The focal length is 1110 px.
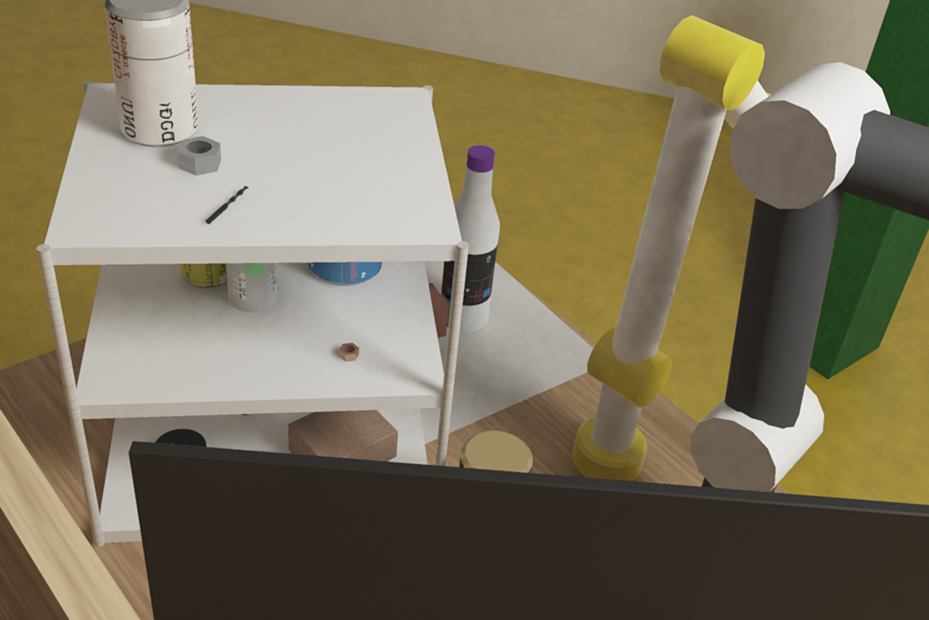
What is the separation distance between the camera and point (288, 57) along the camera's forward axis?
3435mm

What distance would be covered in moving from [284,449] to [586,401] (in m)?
0.345

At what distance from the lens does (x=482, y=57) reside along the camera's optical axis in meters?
3.527

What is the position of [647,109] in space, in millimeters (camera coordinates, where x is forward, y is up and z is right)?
(3365, 609, 556)

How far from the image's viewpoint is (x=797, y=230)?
0.826 meters

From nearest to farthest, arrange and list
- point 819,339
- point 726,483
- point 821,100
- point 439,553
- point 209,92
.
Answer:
point 439,553
point 821,100
point 726,483
point 209,92
point 819,339

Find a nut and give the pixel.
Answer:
(199,155)

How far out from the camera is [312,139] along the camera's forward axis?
3.218 feet

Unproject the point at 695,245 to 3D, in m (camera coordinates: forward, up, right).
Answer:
(2.819, 0.166, 0.590)

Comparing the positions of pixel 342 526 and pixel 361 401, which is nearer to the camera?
pixel 342 526

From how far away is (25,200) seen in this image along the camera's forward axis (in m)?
2.723

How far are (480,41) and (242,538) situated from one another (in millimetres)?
3079

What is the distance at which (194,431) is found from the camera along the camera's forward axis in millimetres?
1123

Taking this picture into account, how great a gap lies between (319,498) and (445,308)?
2.426ft

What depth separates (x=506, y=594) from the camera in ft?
1.970

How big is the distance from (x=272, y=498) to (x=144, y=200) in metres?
0.408

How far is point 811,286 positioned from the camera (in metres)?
0.856

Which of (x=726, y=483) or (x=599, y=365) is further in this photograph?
(x=599, y=365)
